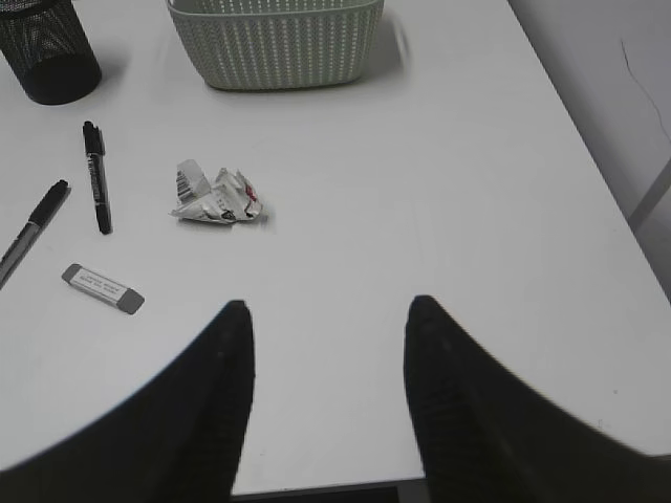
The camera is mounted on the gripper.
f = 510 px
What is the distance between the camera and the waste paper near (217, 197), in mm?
406 millimetres

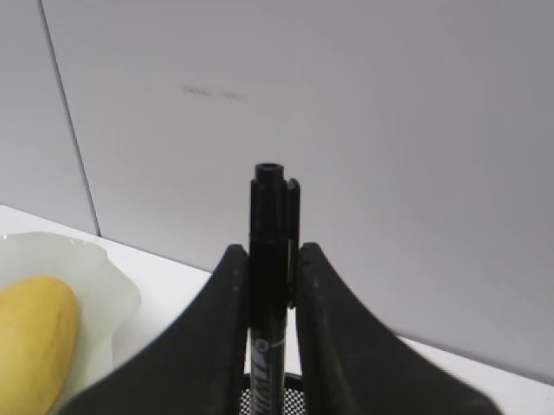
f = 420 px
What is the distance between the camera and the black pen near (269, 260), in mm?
112 millimetres

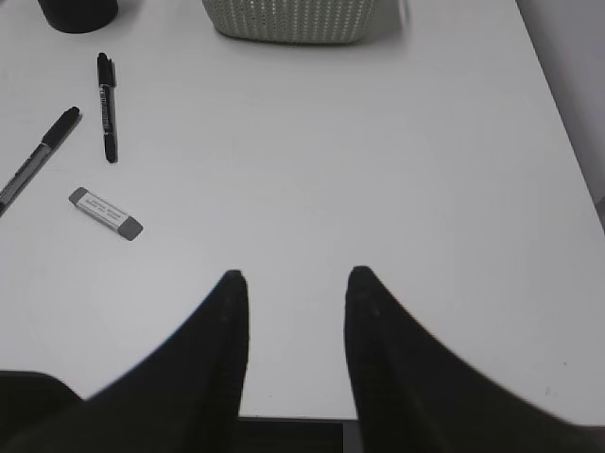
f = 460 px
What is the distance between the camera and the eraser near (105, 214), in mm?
355 millimetres

